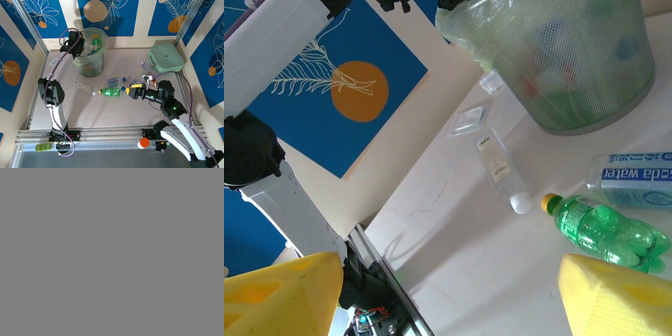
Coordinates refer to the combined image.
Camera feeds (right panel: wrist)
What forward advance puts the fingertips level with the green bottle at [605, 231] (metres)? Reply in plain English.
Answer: 0.167 m more.
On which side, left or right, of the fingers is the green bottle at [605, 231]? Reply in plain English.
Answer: Right, no doubt.
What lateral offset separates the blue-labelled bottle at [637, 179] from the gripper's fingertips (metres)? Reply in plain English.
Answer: 0.212 m right, approximately.
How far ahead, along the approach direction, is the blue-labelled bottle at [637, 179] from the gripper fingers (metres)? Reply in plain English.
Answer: Approximately 0.203 m.
